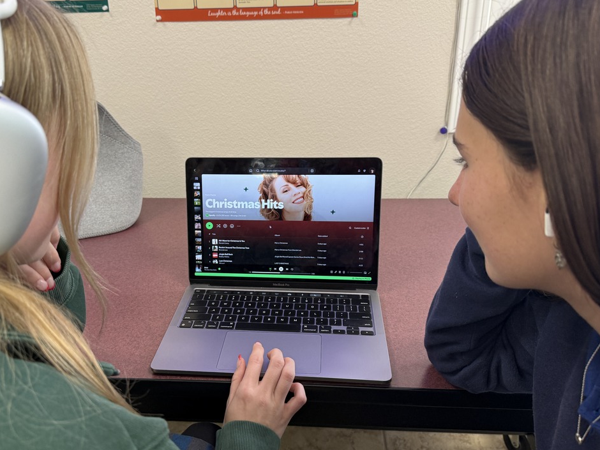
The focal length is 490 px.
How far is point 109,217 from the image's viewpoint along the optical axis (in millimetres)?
1101

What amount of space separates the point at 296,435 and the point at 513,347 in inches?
32.0

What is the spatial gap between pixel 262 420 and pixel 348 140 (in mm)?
861

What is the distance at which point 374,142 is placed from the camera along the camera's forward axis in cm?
132

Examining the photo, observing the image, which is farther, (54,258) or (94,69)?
(94,69)

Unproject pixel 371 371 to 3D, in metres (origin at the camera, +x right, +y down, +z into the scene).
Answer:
(0.10, 0.20, 0.65)

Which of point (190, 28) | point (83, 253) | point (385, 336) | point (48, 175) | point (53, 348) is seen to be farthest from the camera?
point (190, 28)

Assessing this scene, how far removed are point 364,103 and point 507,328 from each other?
75 cm

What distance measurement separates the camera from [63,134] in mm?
477

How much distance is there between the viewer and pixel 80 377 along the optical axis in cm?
41

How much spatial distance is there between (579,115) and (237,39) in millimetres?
970

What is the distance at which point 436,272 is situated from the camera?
0.94 meters

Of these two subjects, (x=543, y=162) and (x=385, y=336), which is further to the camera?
(x=385, y=336)

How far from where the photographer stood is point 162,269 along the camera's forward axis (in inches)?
37.2

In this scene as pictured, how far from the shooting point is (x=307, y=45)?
4.00ft

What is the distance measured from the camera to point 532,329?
684 millimetres

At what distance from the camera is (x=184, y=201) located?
4.43ft

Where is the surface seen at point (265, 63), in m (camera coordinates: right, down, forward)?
(-0.09, -0.41, 1.24)

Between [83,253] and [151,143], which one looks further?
[151,143]

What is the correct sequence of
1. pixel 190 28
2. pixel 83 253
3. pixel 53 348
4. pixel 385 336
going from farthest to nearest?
pixel 190 28, pixel 83 253, pixel 385 336, pixel 53 348

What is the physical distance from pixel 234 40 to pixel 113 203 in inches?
19.9

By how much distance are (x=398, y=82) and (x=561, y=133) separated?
884 mm

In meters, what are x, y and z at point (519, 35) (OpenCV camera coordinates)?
(0.20, -0.17, 0.46)
